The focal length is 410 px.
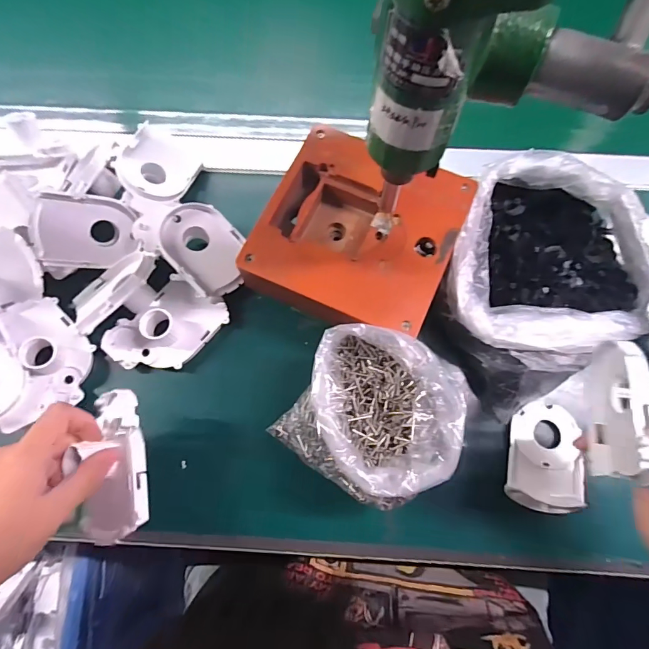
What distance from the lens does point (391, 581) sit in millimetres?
334

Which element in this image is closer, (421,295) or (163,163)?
(421,295)

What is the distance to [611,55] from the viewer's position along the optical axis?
0.172 metres

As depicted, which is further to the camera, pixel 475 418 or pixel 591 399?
pixel 475 418

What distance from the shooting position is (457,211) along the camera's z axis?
33.1 centimetres

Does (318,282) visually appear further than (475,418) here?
No

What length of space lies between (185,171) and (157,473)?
28.4 centimetres

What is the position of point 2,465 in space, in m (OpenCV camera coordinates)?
(-0.188, 0.082, 0.241)

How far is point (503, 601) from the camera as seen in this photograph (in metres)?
0.314

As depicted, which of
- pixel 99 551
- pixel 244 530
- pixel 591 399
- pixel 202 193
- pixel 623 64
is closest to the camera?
pixel 623 64

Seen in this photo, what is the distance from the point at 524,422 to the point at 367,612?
0.192m

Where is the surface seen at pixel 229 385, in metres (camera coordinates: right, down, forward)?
(-0.085, 0.055, 0.368)

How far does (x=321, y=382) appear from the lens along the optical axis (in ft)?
0.963

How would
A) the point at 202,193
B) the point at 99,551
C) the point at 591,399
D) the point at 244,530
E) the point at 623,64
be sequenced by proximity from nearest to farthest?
1. the point at 623,64
2. the point at 591,399
3. the point at 244,530
4. the point at 202,193
5. the point at 99,551

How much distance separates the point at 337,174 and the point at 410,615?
0.345 m

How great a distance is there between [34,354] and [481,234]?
15.33 inches

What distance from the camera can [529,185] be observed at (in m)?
0.368

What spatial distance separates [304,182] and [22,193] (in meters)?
0.245

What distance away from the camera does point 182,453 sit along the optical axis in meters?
0.344

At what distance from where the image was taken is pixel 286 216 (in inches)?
13.85

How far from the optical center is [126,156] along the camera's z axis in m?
0.381

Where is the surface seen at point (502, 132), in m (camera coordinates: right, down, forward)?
(0.419, -0.451, 0.965)

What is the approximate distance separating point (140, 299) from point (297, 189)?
173mm
